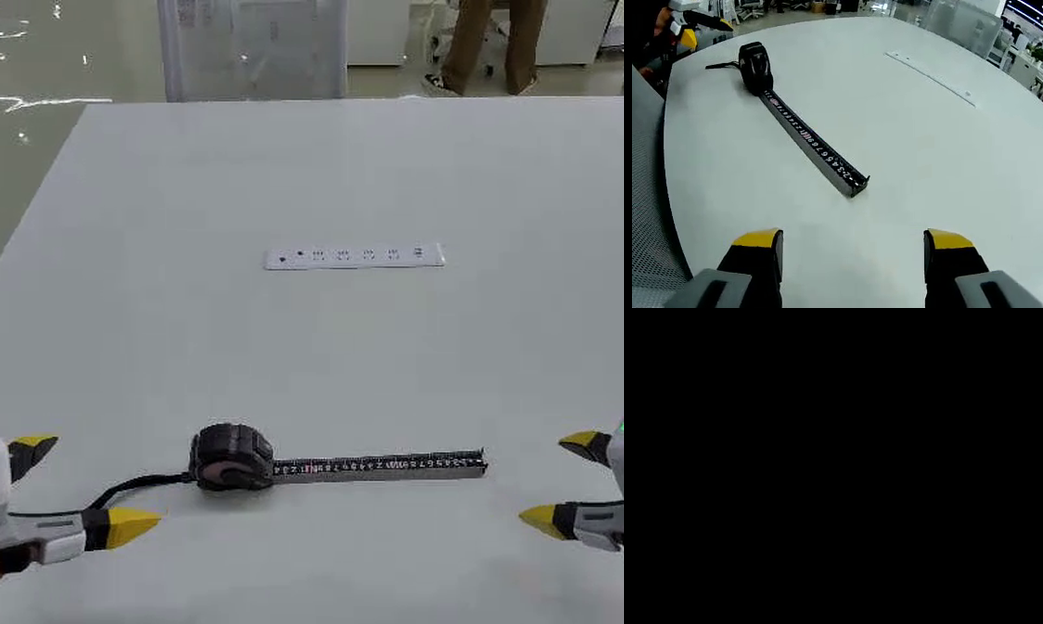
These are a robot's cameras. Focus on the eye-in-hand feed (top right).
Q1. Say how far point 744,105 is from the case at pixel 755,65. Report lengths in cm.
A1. It comes to 7.2 cm.

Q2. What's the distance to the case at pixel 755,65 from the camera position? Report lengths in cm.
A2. It's about 29.2 cm away.

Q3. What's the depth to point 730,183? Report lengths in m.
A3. The depth is 0.214 m.

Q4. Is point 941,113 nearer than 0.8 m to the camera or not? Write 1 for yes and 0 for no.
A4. 1

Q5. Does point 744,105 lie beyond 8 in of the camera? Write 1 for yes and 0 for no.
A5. 1

